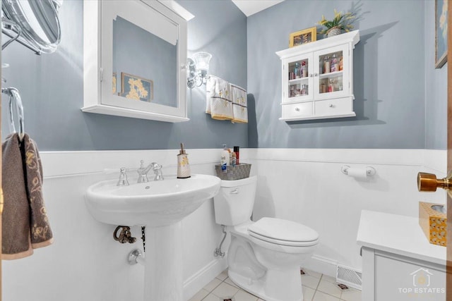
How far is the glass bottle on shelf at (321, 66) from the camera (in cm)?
184.6
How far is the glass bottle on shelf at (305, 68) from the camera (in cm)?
192.3
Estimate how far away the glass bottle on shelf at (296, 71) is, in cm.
196.5
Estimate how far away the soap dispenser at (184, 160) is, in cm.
141.2
